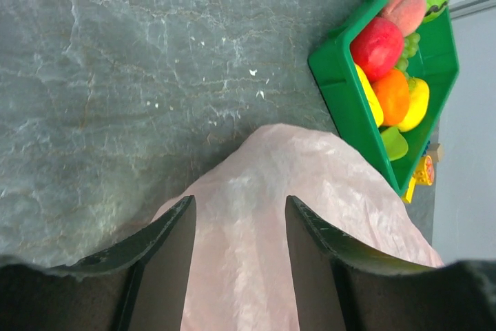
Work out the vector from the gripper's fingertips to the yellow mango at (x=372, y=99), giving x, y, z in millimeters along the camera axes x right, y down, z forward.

(167, -105, 234)

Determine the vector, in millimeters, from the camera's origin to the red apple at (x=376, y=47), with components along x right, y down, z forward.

(162, -146, 364)

